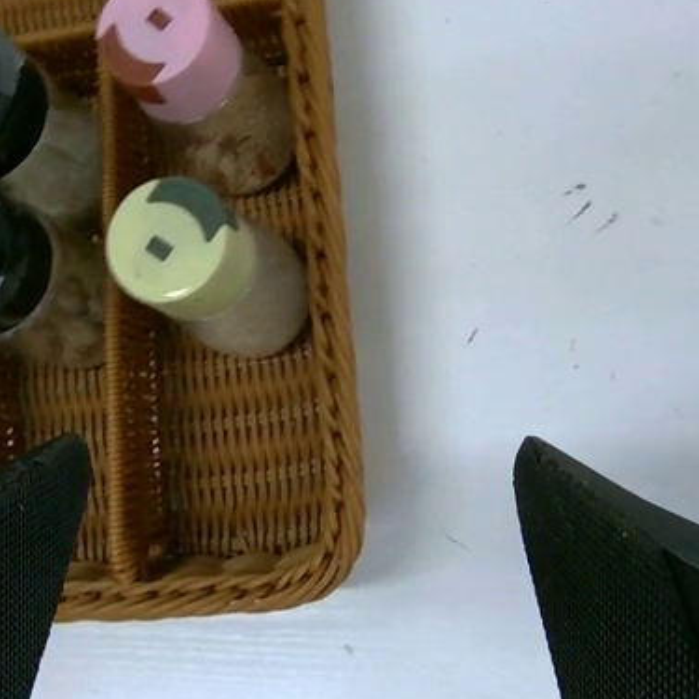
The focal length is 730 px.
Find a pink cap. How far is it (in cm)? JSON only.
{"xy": [168, 45], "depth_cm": 27.3}
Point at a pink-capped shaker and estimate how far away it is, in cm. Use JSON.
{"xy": [219, 103], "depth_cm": 29.8}
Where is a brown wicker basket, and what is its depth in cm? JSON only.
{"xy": [226, 507], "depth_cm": 35.7}
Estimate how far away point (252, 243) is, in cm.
28.2
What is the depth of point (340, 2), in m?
0.389
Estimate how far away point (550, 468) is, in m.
0.126
